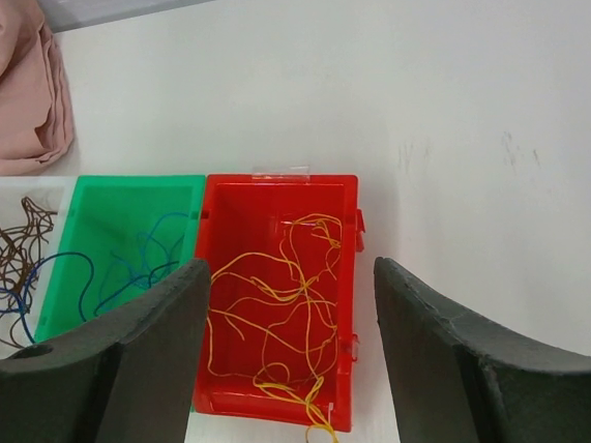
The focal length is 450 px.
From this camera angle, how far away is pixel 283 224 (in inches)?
15.90

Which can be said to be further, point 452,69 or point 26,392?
point 452,69

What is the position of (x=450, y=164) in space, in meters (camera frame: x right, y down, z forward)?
(0.139, -0.051, 0.400)

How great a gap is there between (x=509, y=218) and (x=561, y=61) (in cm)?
16.5

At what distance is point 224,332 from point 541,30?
407 mm

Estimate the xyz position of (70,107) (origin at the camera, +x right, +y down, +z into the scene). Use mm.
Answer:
(-262, -134, 517)

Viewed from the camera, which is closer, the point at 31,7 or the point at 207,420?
the point at 207,420

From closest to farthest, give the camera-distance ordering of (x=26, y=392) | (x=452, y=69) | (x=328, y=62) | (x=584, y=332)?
(x=26, y=392)
(x=584, y=332)
(x=452, y=69)
(x=328, y=62)

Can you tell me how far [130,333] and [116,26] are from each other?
56.7 centimetres

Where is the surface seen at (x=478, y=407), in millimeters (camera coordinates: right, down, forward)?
(27, 27, 65)

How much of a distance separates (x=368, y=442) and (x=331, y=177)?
0.665ft

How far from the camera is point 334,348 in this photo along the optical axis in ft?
1.171

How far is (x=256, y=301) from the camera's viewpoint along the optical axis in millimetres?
386

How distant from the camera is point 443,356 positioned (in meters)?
0.081

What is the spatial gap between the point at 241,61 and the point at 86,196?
0.224 m

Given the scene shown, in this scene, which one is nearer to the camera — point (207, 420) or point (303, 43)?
point (207, 420)

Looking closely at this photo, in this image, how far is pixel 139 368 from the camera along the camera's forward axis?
0.274 feet

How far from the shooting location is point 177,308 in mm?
108

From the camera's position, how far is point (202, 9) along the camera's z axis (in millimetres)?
528

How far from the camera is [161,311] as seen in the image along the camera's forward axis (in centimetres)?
9.7

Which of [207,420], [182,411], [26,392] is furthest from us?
[207,420]

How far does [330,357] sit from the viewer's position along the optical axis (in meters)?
0.355

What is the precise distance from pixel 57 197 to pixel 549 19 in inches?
19.36
